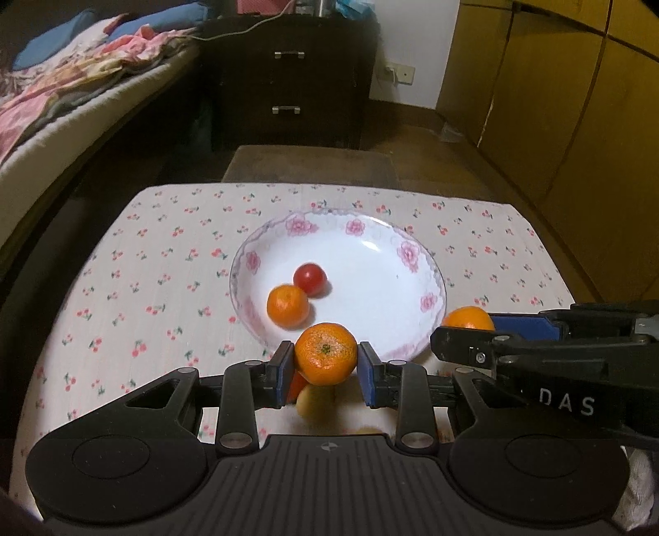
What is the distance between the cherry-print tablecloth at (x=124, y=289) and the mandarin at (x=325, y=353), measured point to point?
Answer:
~0.234 m
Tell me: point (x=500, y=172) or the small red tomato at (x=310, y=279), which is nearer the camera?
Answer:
the small red tomato at (x=310, y=279)
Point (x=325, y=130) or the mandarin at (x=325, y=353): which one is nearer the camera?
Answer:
the mandarin at (x=325, y=353)
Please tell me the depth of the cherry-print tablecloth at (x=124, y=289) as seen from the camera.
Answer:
~0.258 m
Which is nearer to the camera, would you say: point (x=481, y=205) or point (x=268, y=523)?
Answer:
point (x=268, y=523)
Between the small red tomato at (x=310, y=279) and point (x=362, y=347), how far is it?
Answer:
~0.127 m
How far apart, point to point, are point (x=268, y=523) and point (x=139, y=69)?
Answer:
~0.701 m
